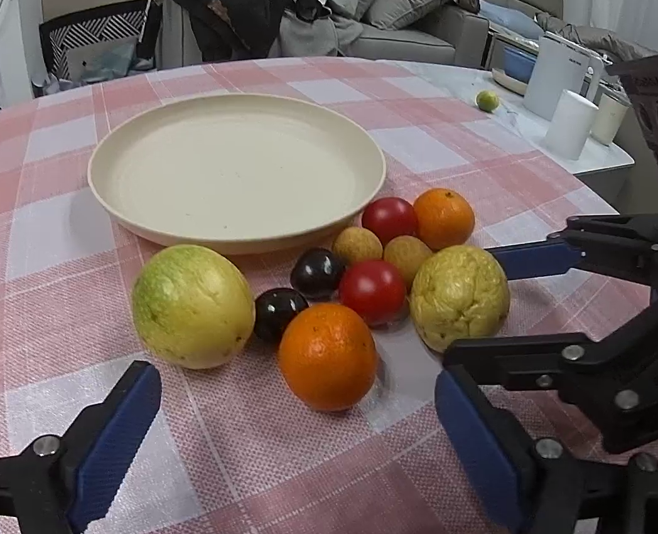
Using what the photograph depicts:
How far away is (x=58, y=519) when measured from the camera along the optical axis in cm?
4.4

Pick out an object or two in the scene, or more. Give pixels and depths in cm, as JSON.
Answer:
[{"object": "white kettle", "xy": [561, 74], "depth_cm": 74.0}]

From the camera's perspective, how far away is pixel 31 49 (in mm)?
891

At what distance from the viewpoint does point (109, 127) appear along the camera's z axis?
29.8cm

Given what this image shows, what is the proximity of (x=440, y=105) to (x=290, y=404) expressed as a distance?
1.377ft

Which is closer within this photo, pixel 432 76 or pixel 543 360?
pixel 543 360

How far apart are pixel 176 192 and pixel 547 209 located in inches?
11.66

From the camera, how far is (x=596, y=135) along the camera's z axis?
31.97 inches

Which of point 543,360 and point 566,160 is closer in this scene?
point 543,360

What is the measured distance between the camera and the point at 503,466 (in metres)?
0.068

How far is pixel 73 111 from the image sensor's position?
1.054 feet

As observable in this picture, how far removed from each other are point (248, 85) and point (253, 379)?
358mm

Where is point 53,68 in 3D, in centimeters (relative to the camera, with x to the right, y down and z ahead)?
(-117.9, -87.2, 119.1)

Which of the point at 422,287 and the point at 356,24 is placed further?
the point at 356,24

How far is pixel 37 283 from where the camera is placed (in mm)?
164

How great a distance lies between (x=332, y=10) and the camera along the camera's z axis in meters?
1.157

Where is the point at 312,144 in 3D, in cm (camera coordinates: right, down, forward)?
(-1.2, -9.8, 29.8)

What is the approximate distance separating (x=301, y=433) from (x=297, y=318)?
0.149 feet
